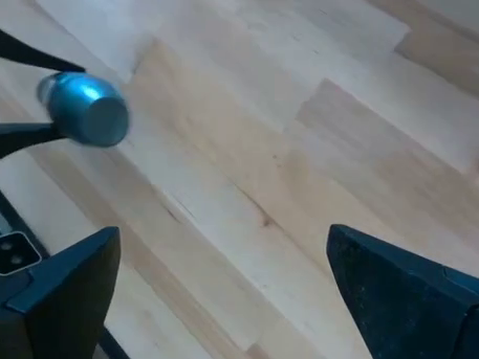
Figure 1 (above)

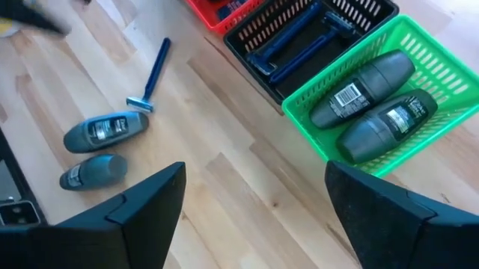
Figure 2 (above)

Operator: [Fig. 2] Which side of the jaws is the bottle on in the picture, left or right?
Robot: right
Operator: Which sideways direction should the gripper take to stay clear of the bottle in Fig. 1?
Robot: right
